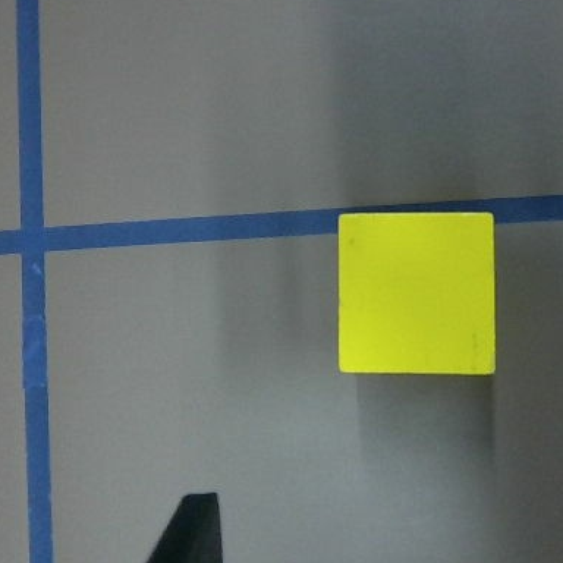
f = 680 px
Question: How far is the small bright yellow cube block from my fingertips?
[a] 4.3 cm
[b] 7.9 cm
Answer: [b] 7.9 cm

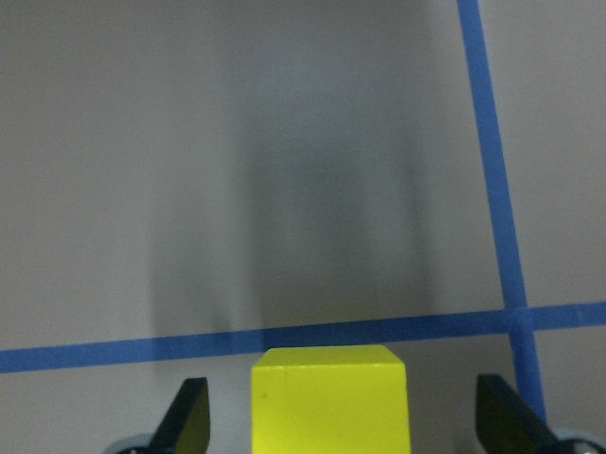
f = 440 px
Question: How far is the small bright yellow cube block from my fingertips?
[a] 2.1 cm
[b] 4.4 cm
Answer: [a] 2.1 cm

